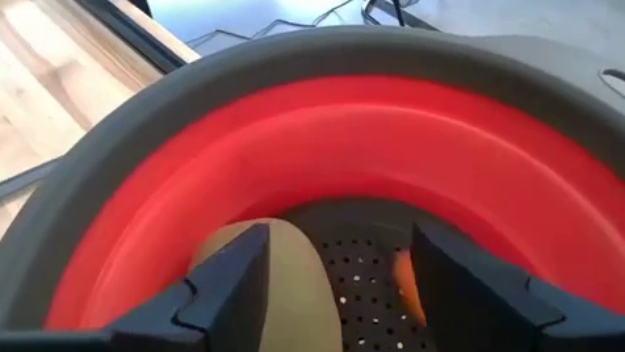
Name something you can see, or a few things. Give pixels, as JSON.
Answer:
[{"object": "tan-brown fruit", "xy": [289, 309]}]

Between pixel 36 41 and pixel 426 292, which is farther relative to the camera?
pixel 36 41

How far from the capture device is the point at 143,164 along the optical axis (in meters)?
0.133

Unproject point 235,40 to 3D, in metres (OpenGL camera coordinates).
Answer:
(-0.319, 0.565, -1.745)

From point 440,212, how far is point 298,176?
63 millimetres

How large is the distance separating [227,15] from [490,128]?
1.864 meters

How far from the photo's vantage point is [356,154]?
17.3cm

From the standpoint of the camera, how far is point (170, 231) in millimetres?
144

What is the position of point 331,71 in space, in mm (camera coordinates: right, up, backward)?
(7, 38, -155)

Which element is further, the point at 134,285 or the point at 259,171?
the point at 259,171

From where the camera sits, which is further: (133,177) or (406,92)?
(406,92)

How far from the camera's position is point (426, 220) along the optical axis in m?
0.183

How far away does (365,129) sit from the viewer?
0.168m

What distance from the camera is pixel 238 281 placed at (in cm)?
7.2

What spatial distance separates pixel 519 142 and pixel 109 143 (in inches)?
5.44

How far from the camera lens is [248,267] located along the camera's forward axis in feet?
0.259

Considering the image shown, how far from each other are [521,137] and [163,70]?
1.252ft

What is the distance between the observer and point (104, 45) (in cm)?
46.1
